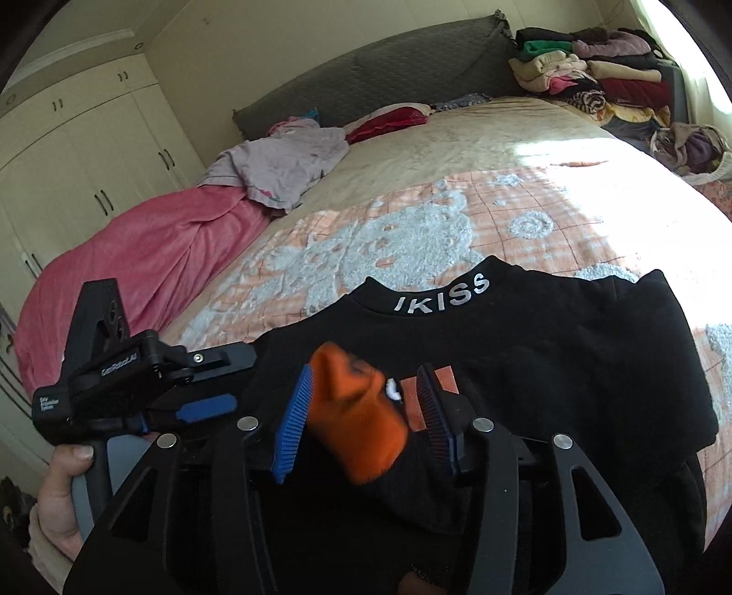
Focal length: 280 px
Of the bed near <481, 137> and the headboard near <389, 69>, the camera is farther from the headboard.
Of the spot at <535, 122> and the spot at <241, 146>, nearest the camera position is the spot at <535, 122>.
Looking through the camera, the spot at <508, 383> is about 16.9 cm away.
The range from the camera to the spot at <129, 383> is 10.3 cm.
The difference in camera distance, the spot at <479, 398> minus the spot at <458, 427>, is 9.7 cm.
